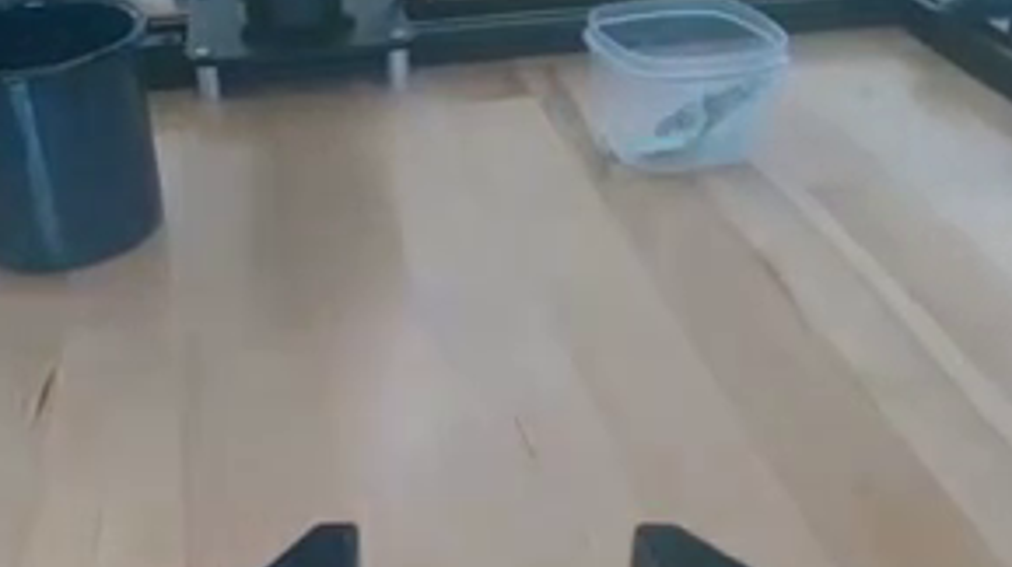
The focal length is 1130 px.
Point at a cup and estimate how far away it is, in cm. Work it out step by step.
Position in the image: (688, 78)
Opposite edges: (590, 84), (775, 84)
Size in the image = 775 - 590 = 185 px
True size ~ 8.6 cm
Depth = focal length * true size / size in the image = 1130 * 8.6 / 185 = 52.5 cm
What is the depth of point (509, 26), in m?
0.68
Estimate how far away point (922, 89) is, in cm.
62.2
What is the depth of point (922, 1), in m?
0.69
